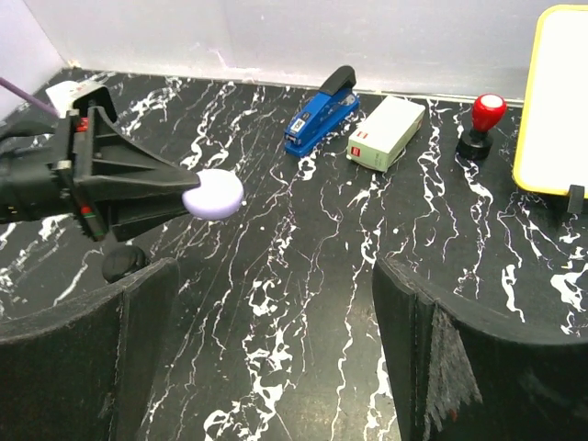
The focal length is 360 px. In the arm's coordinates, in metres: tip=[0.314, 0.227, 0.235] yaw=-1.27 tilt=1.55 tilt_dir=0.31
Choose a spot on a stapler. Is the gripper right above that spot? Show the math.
Stapler: pixel (322, 110)
Going straight down, the gripper lands at: (315, 395)
Gap right in the picture ≈ 0.030 m
Gap up in the picture ≈ 0.350 m
Picture right, in the arm's axes = (cos(yaw), sin(yaw)) = (cos(-1.27), sin(-1.27)) = (0.296, -0.955)
Picture up, in the arm's axes = (-sin(yaw), cos(yaw)) = (0.955, 0.296)
Move = gap right * picture right + gap up * picture up = 0.030 * (0.296, -0.955) + 0.350 * (0.955, 0.296) = (0.343, 0.075) m
New position = tip + move = (0.314, 0.227) + (0.343, 0.075) = (0.657, 0.302) m
Length of the move = sqrt(0.343^2 + 0.075^2) = 0.351 m
Lined up (within 0.02 m)? 0.351 >= 0.02, so no
